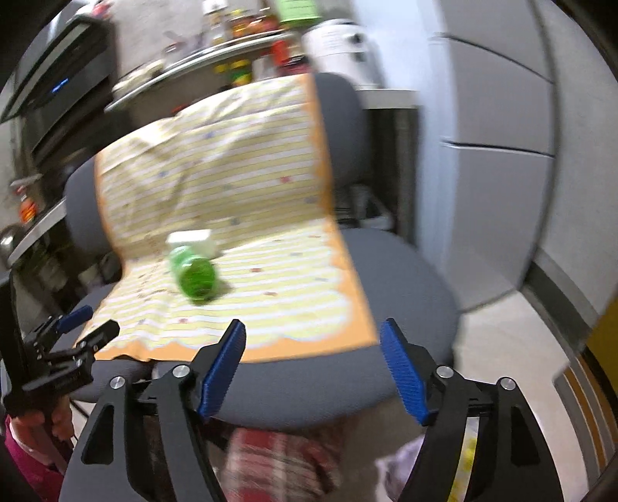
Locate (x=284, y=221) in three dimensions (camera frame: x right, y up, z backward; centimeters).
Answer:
(-6.0, 9.3, -51.4)

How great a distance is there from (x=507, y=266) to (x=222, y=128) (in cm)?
97.9

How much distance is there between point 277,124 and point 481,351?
892mm

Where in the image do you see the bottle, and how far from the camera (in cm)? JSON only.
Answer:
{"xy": [192, 272], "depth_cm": 32.2}

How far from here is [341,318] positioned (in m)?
0.285

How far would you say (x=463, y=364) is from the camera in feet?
1.995

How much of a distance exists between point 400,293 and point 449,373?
24.1cm

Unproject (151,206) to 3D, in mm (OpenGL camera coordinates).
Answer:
(-376, 133, -455)

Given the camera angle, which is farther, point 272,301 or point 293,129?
point 293,129

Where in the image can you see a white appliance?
[340,46]

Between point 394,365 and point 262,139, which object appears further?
point 262,139

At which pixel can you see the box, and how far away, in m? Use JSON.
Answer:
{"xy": [191, 238], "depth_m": 0.450}

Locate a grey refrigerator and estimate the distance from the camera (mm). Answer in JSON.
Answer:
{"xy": [502, 154], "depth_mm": 418}

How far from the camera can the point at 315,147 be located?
436 millimetres

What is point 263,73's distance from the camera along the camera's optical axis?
0.628 metres

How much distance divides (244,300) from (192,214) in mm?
265

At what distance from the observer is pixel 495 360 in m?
0.572

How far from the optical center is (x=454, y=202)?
1.615 feet

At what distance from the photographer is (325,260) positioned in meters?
0.402

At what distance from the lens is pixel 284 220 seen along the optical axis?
1.681ft

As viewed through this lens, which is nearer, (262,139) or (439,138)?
(262,139)

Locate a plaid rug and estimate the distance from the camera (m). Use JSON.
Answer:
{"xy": [281, 463], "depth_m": 0.196}

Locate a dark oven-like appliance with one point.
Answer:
(58, 96)
